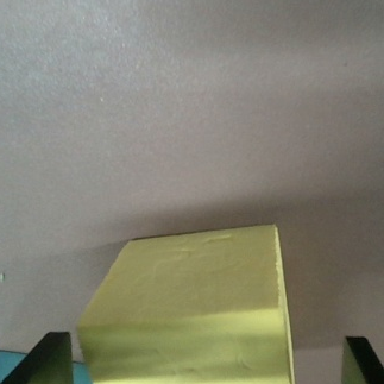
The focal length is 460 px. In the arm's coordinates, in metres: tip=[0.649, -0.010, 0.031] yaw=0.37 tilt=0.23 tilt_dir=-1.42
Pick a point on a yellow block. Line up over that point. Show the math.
Yellow block: at (199, 371)
Where the gripper would land: (207, 359)
Gap right in the image ≈ 0.000 m
Gap up in the image ≈ 0.012 m (as if seen from straight overhead; perspective puts the point's pixel below the landing spot)
Image right, in the arm's axes = (cos(yaw), sin(yaw)) = (cos(0.37), sin(0.37)) = (0.932, 0.362)
Image up, in the arm's axes = (-sin(yaw), cos(yaw)) = (-0.362, 0.932)
Move = gap right · image right + gap up · image up = 0.000 · (0.932, 0.362) + 0.012 · (-0.362, 0.932) = (-0.004, 0.011) m
Target = tip + move = (0.649, -0.010) + (-0.004, 0.011) = (0.645, 0.001) m
Length of the move = √((-0.004)² + 0.011²) = 0.012 m
Lined up already (within 0.02 m)? 0.012 < 0.02, so yes
